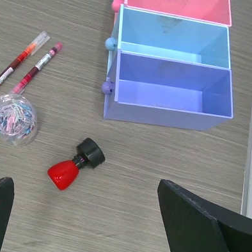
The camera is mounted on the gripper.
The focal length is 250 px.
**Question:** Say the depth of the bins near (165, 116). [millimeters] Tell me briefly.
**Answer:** I'd say 353 mm.

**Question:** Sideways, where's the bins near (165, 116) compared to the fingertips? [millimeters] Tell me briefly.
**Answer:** About 110 mm right, I think.

